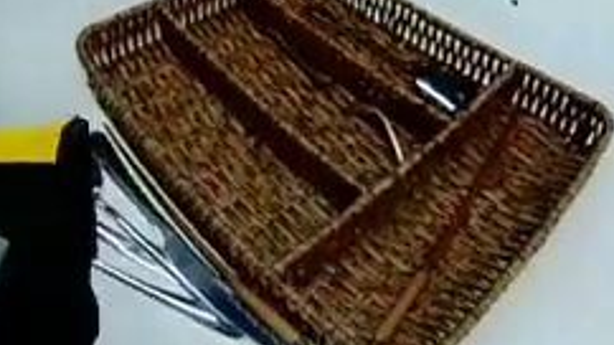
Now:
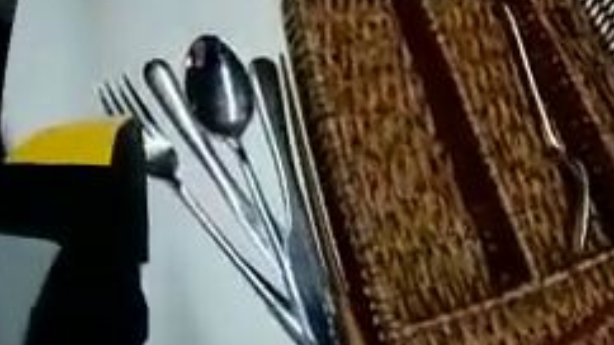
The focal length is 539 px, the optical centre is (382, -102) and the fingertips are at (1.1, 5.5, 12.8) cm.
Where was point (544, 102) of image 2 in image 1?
[327, 77]
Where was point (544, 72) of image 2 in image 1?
[317, 55]
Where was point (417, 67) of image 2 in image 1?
[211, 91]
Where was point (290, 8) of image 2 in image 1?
[99, 91]
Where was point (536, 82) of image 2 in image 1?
[314, 65]
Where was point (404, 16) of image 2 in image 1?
[186, 60]
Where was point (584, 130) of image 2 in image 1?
[370, 83]
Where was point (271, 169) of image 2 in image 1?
[133, 208]
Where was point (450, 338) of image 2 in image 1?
[338, 276]
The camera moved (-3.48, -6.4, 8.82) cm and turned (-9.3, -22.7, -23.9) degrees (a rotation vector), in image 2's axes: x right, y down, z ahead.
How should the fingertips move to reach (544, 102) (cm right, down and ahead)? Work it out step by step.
In image 1: (327, 77)
Lens distortion: too large to triangulate
Depth ≈ 35.4 cm
Right of the camera ≈ 11.6 cm
Down from the camera ≈ 14.6 cm
From the fingertips = (right, down, depth) − fingertips = (11.6, 14.6, 35.4) − (1.1, 5.5, 12.8) = (10.5, 9.1, 22.6) cm
If I closed now, would that point be between the fingertips? no
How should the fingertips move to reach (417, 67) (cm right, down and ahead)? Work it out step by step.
In image 1: (211, 91)
Lens distortion: large, but it mostly cancels out here
Without the rotation = (211, 91) rotated by (9.3, 22.7, 23.9) degrees = (387, -45)
Disparity in y = -45 − 67 = -112 px
Pixels from centre = -45 − (-102) = 57 px
Depth = (focal length × move down − pixels from centre × move ahead) / disparity = (539 × (-6.4) − 57 × 8.82) / (-112) = (-3449.6 − 502.74) / (-112) = -3952.34 / (-112) = 35.3 cm
Right of the camera ≈ 2.3 cm
Down from the camera ≈ 11.5 cm
From the fingertips = (right, down, depth) − fingertips = (2.3, 11.5, 35.3) − (1.1, 5.5, 12.8) = (1.2, 6.0, 22.5) cm
If I closed now, would that point be between the fingertips? no
